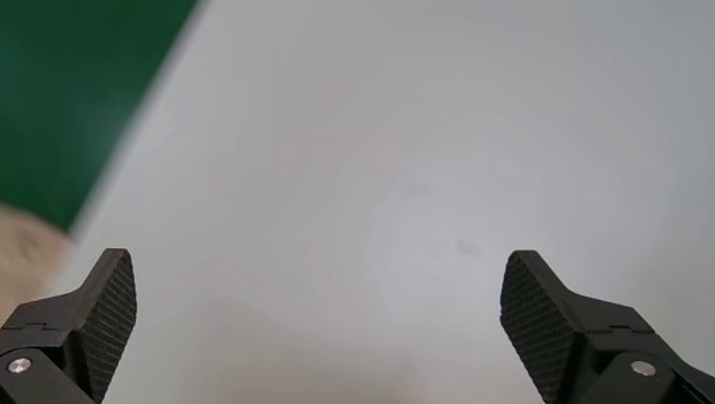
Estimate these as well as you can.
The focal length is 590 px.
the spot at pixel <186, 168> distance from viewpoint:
45 centimetres
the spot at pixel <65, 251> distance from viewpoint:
44 centimetres
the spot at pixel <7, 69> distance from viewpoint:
45 centimetres
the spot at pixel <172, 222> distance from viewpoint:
44 centimetres
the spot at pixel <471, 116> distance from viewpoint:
46 centimetres
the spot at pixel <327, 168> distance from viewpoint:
45 centimetres
